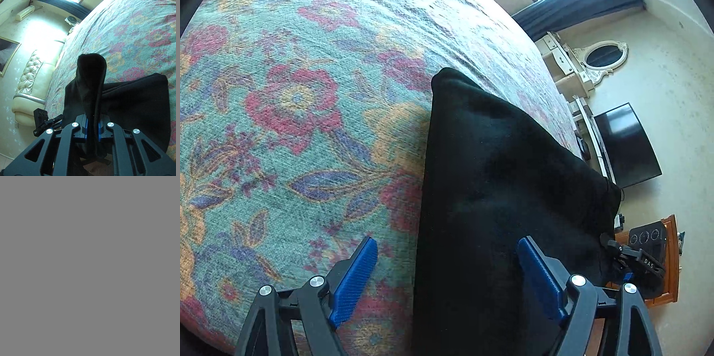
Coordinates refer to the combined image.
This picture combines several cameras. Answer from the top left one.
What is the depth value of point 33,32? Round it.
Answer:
roughly 1.49 m
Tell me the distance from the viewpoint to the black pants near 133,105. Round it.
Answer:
roughly 0.15 m
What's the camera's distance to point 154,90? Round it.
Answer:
roughly 0.12 m
